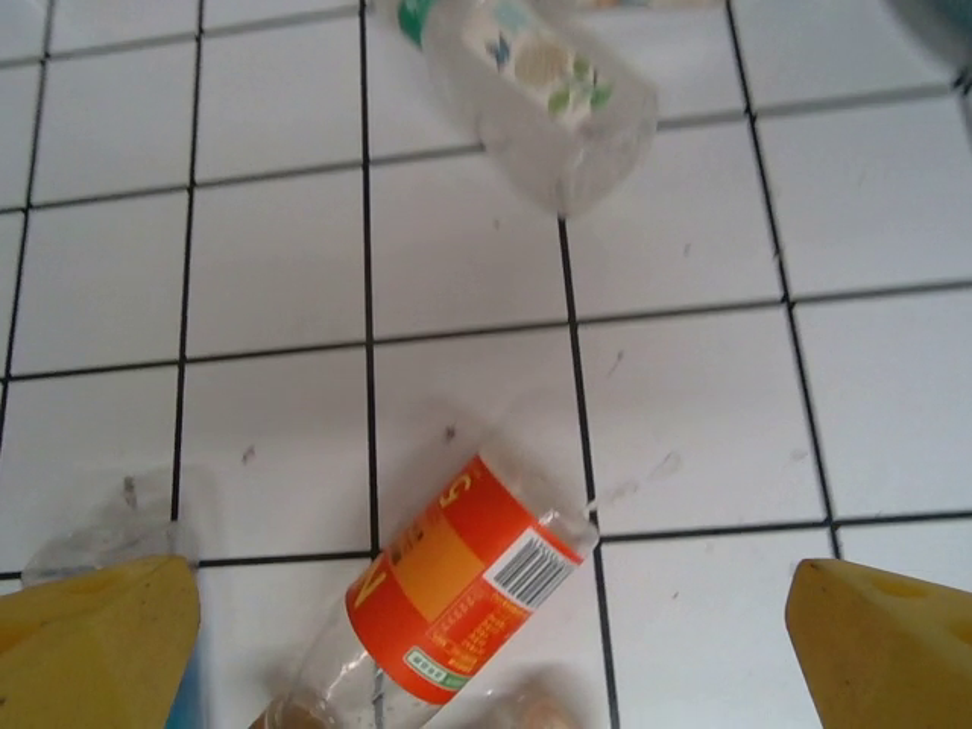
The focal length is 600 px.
### Looking at this image, would you say the gripper sits to the right of the white-labelled bottle seen at (532,76)? Return a boolean.
false

### With respect to the picture, does the orange-labelled bottle seen at (463,585) head down or up to reach the white-labelled bottle seen at (532,76)?
up

### Does 10 cm of forward motion overshoot the orange-labelled bottle seen at (463,585), in terms of where the gripper's fingertips end up? Return a boolean.
true

